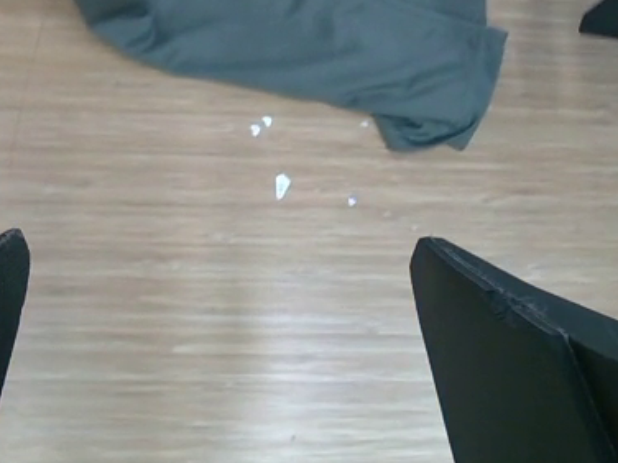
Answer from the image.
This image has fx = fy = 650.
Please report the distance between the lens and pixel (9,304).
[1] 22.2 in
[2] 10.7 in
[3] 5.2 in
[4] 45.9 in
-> [3]
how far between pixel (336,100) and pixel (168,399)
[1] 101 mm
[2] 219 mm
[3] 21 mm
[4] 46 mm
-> [2]
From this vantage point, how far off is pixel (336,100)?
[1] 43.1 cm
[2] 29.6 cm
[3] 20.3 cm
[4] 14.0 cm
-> [1]
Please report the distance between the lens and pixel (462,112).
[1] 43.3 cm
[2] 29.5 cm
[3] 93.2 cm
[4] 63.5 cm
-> [1]
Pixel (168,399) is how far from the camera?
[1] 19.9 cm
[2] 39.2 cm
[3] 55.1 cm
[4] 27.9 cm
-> [2]
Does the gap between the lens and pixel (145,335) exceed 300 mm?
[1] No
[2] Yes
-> [2]
